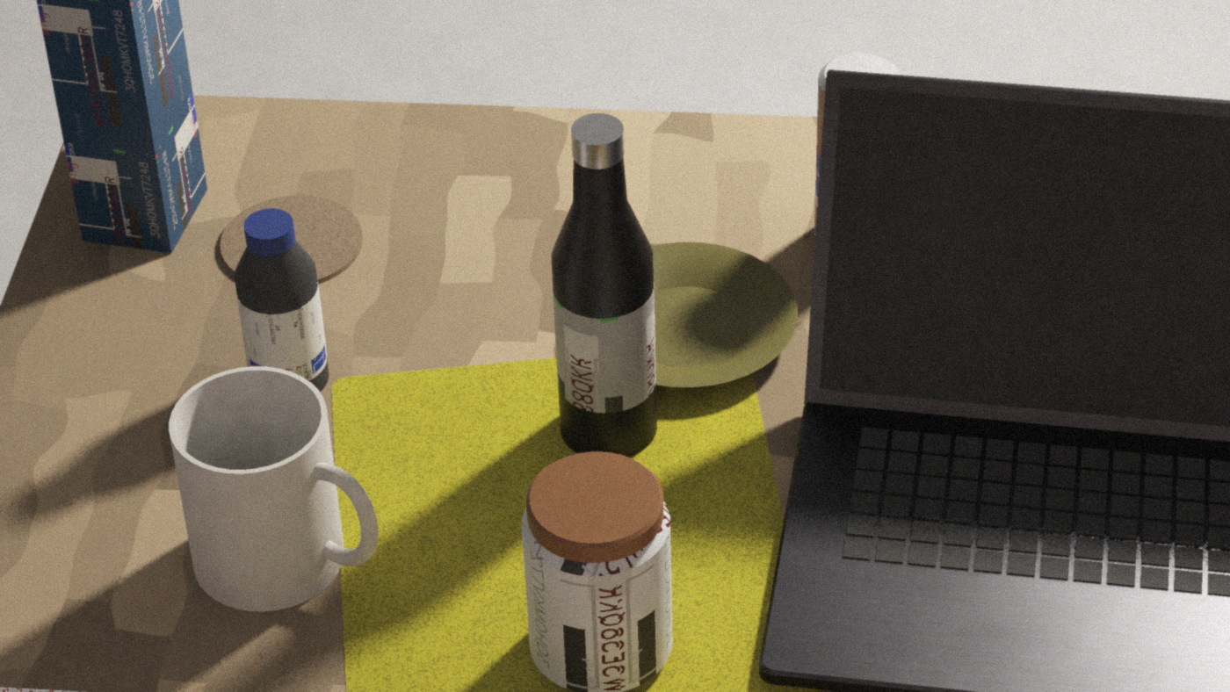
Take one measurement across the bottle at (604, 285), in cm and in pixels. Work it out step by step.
Actual size ≈ 5.9 cm
Opposite edges: (552, 287), (653, 284)
Apparent size = sqrt((653 - 552)^2 + (287 - 284)^2) = 101 px
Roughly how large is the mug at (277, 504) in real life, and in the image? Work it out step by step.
Actual size ≈ 14.0 cm
Opposite edges: (253, 366), (295, 604)
Apparent size = sqrt((295 - 253)^2 + (604 - 366)^2) = 242 px
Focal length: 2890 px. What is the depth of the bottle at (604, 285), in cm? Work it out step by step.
Depth = focal length * actual size / apparent size = 2890 * 5.9 / 101 = 168.8 cm
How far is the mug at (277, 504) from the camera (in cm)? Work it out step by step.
Depth = focal length * actual size / apparent size = 2890 * 14.0 / 242 = 167.2 cm
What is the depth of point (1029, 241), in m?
1.728
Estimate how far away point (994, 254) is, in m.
1.733
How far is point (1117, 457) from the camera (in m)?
1.734
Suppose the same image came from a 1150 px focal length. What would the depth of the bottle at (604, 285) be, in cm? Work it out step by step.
Depth = focal length * actual size / apparent size = 1150 * 5.9 / 101 = 67.2 cm
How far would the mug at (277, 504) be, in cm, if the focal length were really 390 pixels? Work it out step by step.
Depth = focal length * actual size / apparent size = 390 * 14.0 / 242 = 22.6 cm
